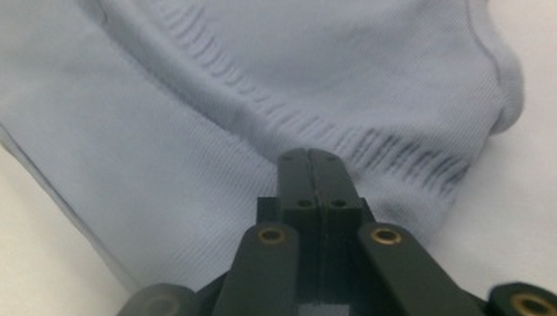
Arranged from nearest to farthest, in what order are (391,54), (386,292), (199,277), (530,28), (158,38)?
(386,292) < (199,277) < (391,54) < (158,38) < (530,28)

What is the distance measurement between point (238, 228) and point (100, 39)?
0.368 ft

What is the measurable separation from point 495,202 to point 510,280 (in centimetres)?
2.8

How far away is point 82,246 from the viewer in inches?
4.34

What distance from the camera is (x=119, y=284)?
0.321 ft

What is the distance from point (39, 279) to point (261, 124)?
0.280 ft

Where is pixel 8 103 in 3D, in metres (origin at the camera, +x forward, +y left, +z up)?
(0.133, 0.103, 0.021)

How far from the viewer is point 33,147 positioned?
11.8cm

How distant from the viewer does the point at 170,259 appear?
9.3 cm

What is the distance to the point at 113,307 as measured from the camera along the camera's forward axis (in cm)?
10.3

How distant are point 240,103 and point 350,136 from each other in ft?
0.132

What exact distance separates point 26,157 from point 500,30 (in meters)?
0.222

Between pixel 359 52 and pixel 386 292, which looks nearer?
pixel 386 292

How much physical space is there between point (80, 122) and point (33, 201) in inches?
1.26

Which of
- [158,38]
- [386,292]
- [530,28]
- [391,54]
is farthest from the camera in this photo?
[530,28]

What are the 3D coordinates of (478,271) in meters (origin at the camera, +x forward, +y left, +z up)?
(0.116, -0.065, -0.037)

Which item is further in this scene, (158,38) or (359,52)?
(158,38)

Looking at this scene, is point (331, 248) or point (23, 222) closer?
point (331, 248)

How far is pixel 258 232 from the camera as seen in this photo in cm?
7.0

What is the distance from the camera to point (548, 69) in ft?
0.556

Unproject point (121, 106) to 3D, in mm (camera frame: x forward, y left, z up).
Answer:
(130, 58, 19)

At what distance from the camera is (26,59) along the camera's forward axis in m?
0.151

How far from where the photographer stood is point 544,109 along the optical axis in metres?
0.155
